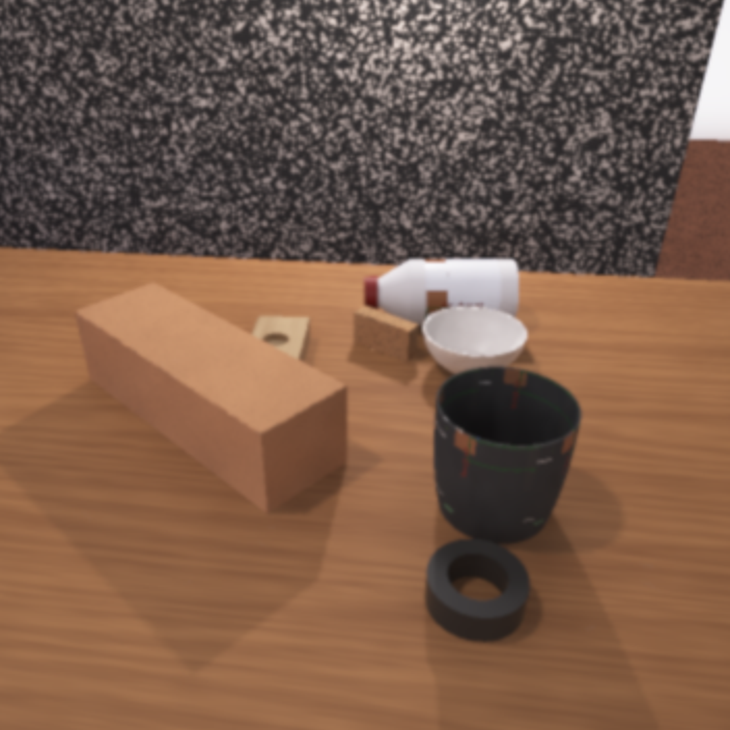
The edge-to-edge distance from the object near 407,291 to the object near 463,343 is 0.008 metres.
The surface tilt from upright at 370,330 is 1°.
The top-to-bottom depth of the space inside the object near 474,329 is 0.031 metres.
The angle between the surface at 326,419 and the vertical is 0°.
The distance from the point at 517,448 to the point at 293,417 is 0.131 metres.
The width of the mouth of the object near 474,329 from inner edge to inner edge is 0.079 metres.
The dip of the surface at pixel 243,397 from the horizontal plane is 0°.
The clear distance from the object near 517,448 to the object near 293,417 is 0.060 metres.
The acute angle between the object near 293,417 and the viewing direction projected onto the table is 47°.
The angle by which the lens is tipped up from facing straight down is 58°.
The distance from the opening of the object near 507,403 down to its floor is 0.074 metres.
